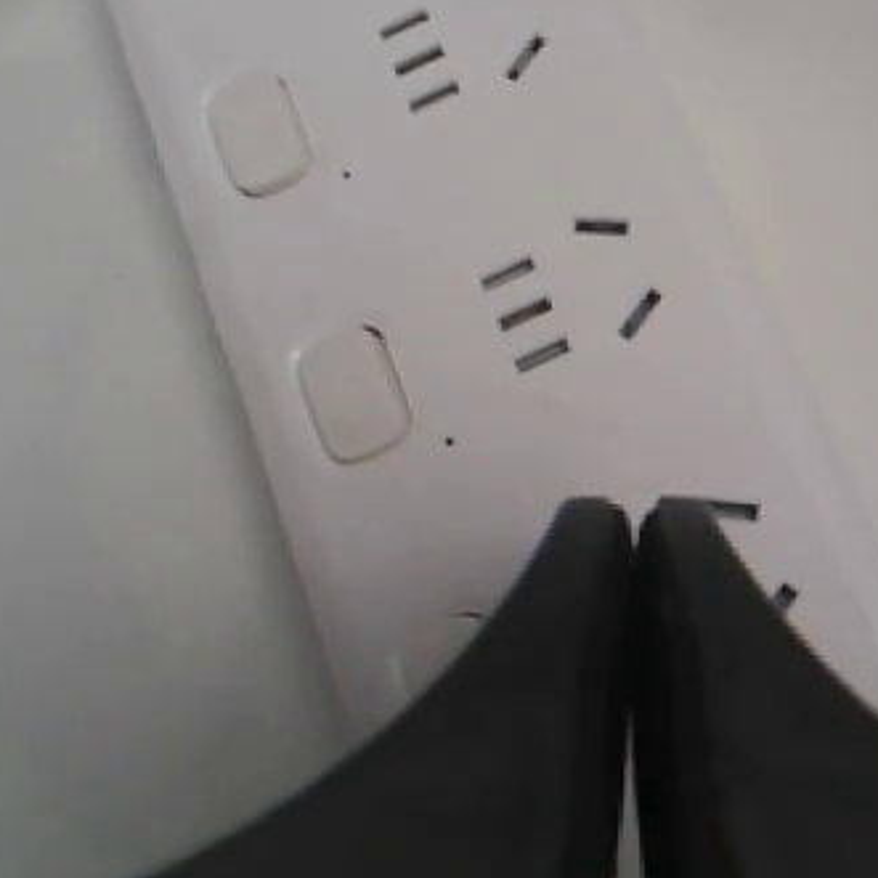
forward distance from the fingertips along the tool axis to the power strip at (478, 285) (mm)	69
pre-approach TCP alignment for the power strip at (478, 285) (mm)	20 left; 12 up
